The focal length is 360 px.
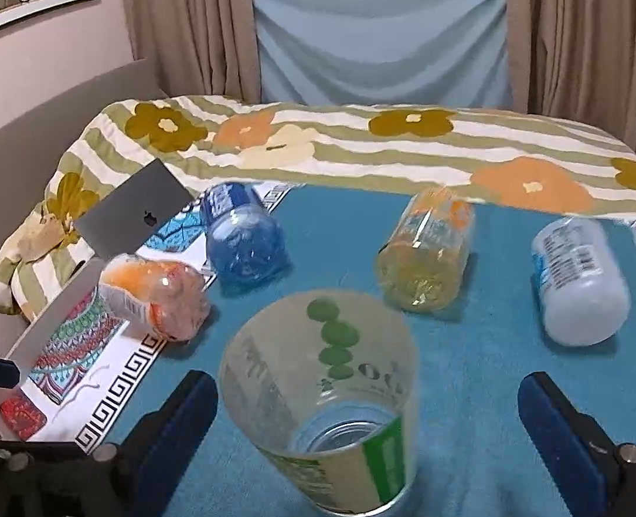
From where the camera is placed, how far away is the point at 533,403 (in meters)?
0.086

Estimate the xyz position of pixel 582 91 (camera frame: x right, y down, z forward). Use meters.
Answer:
(0.979, -0.661, 0.995)

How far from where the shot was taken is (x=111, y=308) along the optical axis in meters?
0.257

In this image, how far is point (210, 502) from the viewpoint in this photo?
0.161m

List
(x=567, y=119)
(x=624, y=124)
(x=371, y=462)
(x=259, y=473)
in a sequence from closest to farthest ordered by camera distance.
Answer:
1. (x=371, y=462)
2. (x=259, y=473)
3. (x=624, y=124)
4. (x=567, y=119)

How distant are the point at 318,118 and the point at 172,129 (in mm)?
517

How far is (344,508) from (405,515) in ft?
0.146

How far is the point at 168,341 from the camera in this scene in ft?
0.870

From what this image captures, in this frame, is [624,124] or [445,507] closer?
[445,507]

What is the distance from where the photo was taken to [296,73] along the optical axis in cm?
147.9

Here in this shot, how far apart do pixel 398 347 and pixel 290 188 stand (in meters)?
0.342

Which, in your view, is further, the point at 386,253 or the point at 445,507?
the point at 386,253

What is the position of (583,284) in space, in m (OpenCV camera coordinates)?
(0.153, 0.014, 0.167)

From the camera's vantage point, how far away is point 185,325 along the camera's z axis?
0.818 ft

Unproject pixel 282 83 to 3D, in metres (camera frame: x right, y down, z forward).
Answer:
(-0.181, -0.806, 1.525)

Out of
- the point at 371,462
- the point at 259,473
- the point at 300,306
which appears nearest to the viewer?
the point at 371,462

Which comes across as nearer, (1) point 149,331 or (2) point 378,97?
(1) point 149,331

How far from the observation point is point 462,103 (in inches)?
53.16

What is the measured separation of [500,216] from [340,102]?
1.363 metres

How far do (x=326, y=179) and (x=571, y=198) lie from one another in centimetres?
56.3

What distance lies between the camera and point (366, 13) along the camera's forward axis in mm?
1236

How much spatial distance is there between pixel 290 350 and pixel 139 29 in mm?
1838

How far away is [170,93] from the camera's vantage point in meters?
1.494
